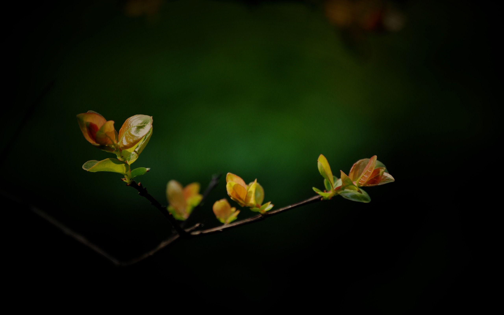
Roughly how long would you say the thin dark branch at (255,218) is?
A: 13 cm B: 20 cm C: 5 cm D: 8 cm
C
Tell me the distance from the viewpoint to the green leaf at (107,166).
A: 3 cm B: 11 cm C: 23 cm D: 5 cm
B
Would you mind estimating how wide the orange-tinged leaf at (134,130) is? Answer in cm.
1 cm
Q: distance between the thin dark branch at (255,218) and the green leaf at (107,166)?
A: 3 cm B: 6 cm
B
